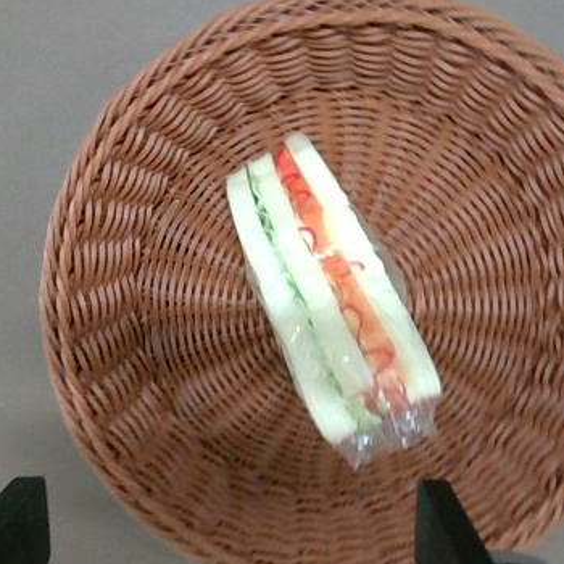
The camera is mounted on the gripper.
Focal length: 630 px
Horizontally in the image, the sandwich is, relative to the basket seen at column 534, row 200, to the left.
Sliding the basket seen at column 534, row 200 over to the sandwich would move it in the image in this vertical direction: down.
